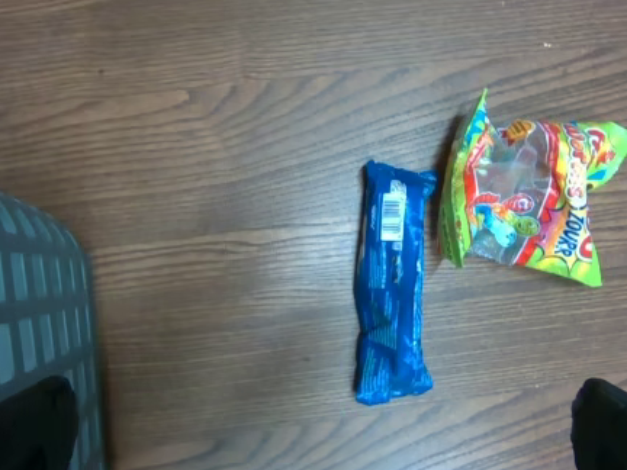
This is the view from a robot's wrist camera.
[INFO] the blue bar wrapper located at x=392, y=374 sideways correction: right: 2.3 inches
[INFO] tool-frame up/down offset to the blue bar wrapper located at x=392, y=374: down: 7.3 inches
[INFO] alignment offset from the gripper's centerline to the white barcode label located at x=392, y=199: right: 2.3 inches and down: 2.5 inches
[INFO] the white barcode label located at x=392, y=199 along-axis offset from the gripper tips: 10.8 inches
